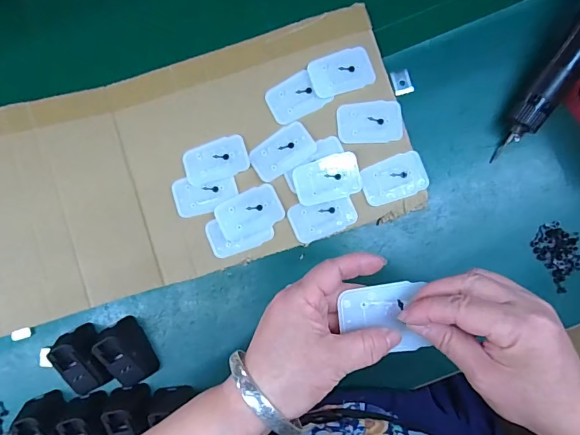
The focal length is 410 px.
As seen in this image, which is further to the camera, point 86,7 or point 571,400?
point 86,7

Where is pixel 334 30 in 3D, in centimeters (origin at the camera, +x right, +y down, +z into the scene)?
(4.9, -20.6, 45.0)

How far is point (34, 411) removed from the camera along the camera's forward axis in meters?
0.424

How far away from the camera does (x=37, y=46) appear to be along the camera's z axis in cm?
89.8

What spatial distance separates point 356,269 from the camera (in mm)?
278

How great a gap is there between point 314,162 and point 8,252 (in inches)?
13.00

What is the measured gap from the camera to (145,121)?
0.456 m

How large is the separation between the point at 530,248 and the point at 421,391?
19.7 centimetres

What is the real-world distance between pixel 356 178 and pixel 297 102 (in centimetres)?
10.5

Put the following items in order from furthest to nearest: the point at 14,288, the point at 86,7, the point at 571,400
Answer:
1. the point at 86,7
2. the point at 14,288
3. the point at 571,400

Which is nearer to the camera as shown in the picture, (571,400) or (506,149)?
(571,400)

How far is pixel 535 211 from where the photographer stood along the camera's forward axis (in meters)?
0.448

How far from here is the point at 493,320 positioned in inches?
8.96

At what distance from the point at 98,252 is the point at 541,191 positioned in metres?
0.485

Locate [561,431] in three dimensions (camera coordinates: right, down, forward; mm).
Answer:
(147, 116, 222)

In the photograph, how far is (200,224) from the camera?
0.451m

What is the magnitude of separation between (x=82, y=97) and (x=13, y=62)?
604mm

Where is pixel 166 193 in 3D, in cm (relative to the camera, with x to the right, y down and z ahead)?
(-13.7, -2.7, 45.4)

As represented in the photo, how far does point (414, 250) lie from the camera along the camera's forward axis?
45.2 cm

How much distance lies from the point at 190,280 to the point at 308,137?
20.4cm

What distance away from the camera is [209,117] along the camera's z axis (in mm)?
457

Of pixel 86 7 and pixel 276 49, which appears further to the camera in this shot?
pixel 86 7

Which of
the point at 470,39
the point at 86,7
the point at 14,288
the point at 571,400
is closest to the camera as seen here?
the point at 571,400
